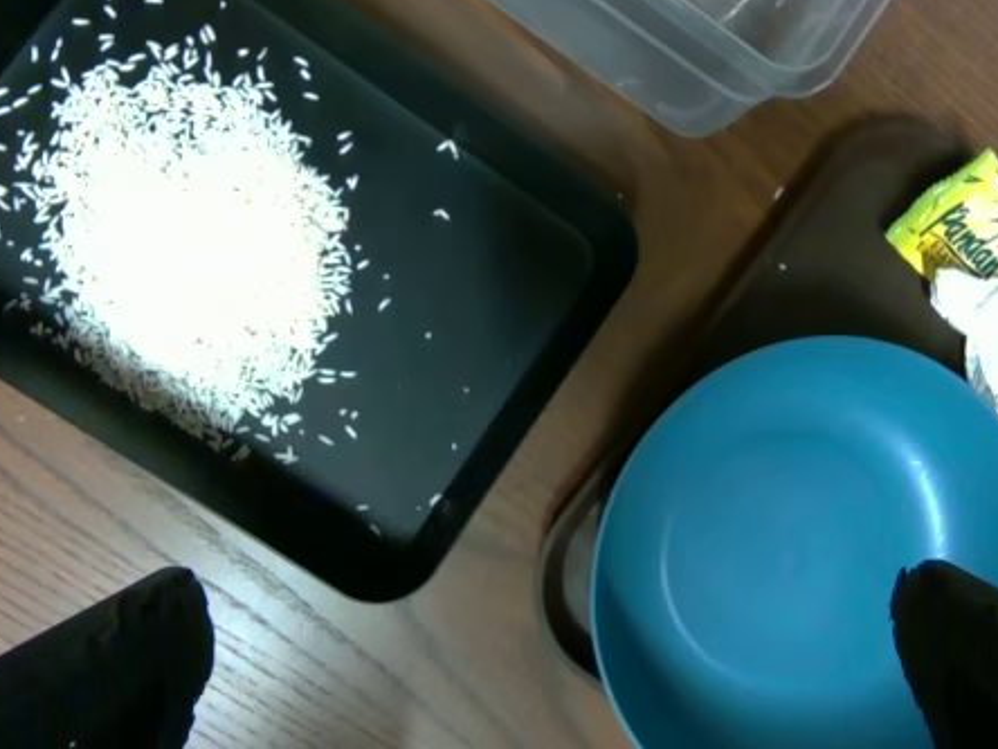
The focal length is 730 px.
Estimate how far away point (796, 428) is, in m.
0.34
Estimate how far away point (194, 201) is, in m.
0.31
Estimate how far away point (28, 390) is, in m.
0.29
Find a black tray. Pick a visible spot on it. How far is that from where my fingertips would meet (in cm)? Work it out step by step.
Where the fingertips would meet: pixel (537, 606), depth ≈ 9.5 cm
Black tray: pixel (504, 277), depth ≈ 32.5 cm
Ahead = object depth - fingertip depth = 32.5 - 9.5 = 23.0 cm
Right of the fingertips ≈ -1.7 cm
Down from the fingertips ≈ -6.5 cm
Total distance = √(ahead² + right² + down²) = √(23.0² + (-1.7)² + (-6.5)²) = 24.0 cm
